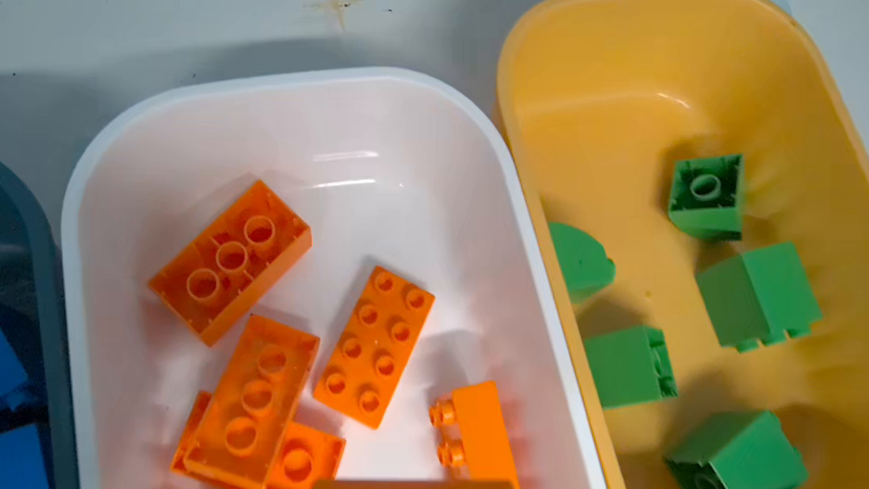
To place the mustard-yellow plastic tub at <645, 76> at the small orange studded plastic brick at <360, 375>, the robot would have to move it horizontally to the left in the image.
Considering only the image's vertical axis, the way the small orange studded plastic brick at <360, 375> lies from the mustard-yellow plastic tub at <645, 76> is down.
For the mustard-yellow plastic tub at <645, 76> to get to the white rounded plastic tub at <371, 145>, it must be dragged across the image to the left.
The small orange studded plastic brick at <360, 375> is the target; the vertical direction the white rounded plastic tub at <371, 145> needs to travel in the image is down.
